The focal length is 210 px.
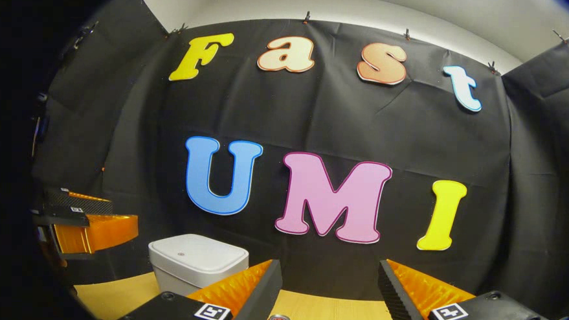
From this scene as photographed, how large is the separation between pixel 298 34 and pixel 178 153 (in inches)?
31.24

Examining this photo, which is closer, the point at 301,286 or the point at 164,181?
the point at 301,286

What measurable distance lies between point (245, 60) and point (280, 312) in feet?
3.710

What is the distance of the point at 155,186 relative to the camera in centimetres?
75.7

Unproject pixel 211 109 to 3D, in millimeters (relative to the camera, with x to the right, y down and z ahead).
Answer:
(-300, -230, 778)

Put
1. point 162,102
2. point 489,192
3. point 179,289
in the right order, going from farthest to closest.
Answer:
point 162,102, point 489,192, point 179,289

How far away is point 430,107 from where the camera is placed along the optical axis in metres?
0.634

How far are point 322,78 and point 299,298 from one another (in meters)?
0.999

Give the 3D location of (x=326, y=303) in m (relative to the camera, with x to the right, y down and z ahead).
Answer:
(0.135, 0.647, 0.628)

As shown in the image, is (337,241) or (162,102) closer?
(337,241)

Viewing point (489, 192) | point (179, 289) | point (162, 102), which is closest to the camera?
point (179, 289)

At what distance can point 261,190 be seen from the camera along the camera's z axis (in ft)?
2.361

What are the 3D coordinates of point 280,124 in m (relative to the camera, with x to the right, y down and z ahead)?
(-0.017, -0.146, 0.735)

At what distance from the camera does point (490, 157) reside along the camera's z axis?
55.0 centimetres

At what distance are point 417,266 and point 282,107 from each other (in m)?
0.875

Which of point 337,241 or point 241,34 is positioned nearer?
point 337,241

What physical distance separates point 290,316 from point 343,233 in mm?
403

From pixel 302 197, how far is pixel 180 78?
0.807 m

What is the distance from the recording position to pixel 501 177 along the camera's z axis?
52.5 centimetres

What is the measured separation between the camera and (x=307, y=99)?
0.733m

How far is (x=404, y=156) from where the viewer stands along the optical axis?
24.77 inches

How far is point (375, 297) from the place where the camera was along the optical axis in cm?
62.1

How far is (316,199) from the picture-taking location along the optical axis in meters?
0.671
